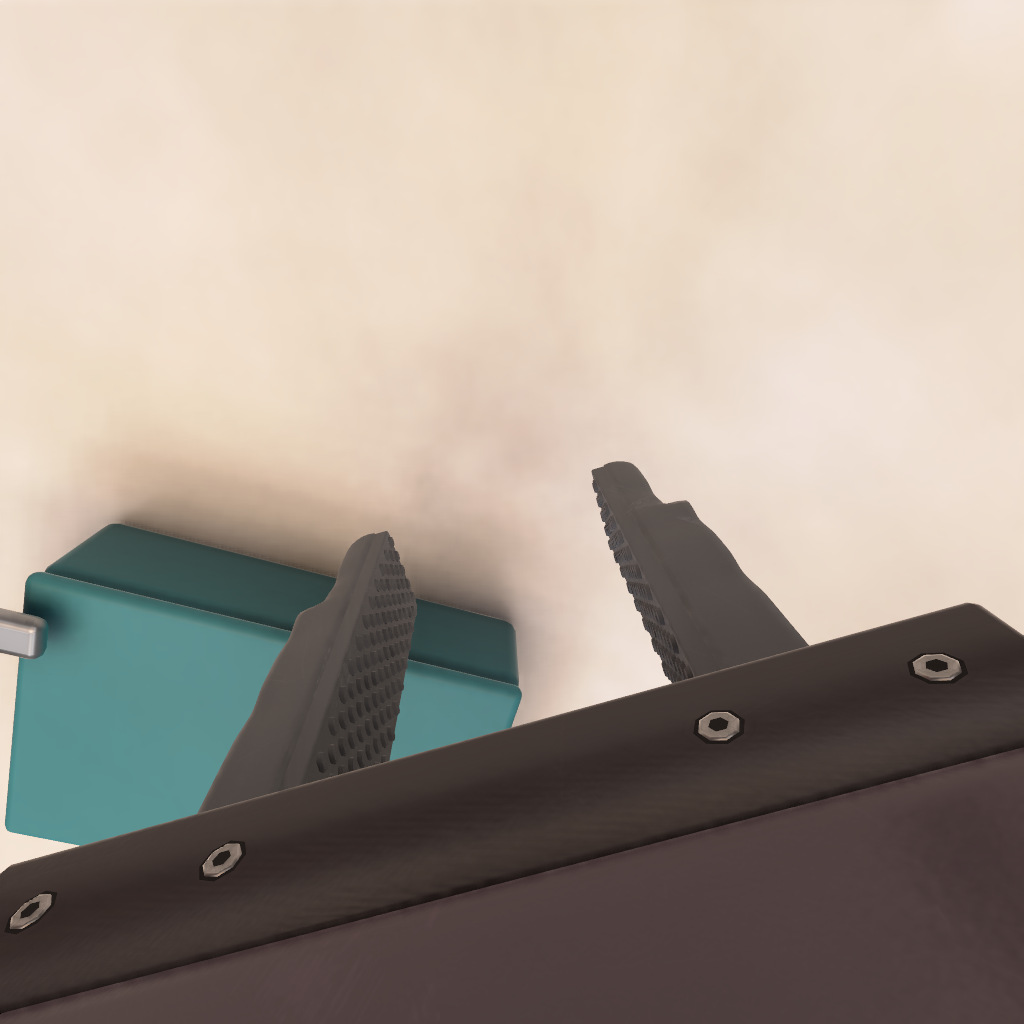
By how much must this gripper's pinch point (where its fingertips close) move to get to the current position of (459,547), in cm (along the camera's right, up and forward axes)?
(-1.5, -0.5, 5.0)

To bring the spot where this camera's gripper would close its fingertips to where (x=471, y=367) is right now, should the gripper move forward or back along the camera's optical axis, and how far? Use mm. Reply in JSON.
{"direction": "forward", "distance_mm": 29}

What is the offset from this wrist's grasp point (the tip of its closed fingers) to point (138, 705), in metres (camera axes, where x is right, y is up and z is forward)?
(-0.104, -0.048, 0.013)

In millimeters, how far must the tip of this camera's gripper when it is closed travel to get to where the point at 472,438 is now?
49

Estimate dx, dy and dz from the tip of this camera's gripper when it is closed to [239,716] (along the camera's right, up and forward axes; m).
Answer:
(-0.076, -0.052, 0.016)

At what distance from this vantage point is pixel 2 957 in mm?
66

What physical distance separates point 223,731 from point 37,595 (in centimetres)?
6.2

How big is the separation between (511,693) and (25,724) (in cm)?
14.0

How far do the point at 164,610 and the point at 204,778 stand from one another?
0.182 feet

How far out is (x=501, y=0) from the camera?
18.2 centimetres

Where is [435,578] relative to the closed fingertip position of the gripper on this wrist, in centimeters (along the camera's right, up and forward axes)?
(-2.3, -1.5, 5.4)

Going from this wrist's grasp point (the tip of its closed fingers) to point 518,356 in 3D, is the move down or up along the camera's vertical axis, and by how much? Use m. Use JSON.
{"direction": "up", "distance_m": 0.055}

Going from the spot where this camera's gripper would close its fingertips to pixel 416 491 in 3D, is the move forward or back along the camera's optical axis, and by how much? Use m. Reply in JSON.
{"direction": "forward", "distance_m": 0.043}

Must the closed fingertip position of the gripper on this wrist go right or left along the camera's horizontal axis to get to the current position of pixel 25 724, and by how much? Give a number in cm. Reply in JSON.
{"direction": "left", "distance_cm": 13.7}

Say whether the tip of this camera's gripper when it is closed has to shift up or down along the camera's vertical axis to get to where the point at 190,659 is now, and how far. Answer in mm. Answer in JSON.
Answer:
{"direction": "down", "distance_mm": 34}

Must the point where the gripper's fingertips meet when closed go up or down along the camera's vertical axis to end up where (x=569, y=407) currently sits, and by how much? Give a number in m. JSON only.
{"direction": "up", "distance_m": 0.040}

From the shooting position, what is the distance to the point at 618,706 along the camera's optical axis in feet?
0.239

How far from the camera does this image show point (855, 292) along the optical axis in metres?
0.211

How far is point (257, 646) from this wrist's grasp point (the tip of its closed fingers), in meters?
0.075

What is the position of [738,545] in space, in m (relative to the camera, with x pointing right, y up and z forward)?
(0.077, -0.011, 0.238)
